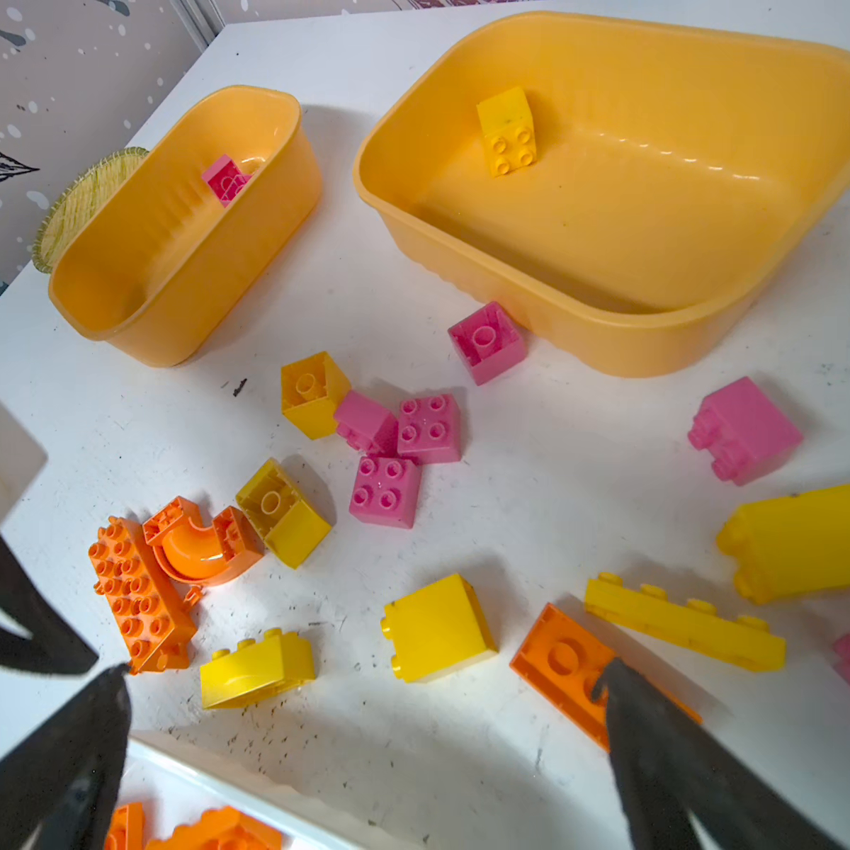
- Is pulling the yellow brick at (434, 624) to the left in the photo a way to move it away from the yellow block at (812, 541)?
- Yes.
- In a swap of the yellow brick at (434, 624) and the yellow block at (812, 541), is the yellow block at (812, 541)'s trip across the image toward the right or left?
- Left.
